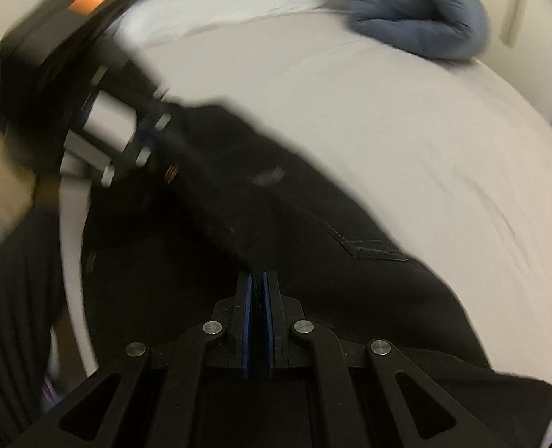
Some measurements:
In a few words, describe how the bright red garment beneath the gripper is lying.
The garment is black, lying crumpled.
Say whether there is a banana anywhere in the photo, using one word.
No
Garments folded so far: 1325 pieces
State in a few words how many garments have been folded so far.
1325 pieces
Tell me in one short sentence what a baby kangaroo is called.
A baby kangaroo is called a joey.
How far off is point (343, 157) from whoever took this picture? Report lengths in inches. Tell me briefly.
The camera is 11.7 inches from point (343, 157).
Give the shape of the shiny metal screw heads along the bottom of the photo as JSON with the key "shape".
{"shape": "round"}
What is the Euclidean distance between point (168, 54) and the white bed sheet at (404, 136)? Report lengths in inches. Tell me briefly.
22.5 inches or so.
At what distance from the camera does the white bed sheet at (404, 136) appear? Report lengths in inches. Tell me briefly.
About 12.8 inches from the camera.
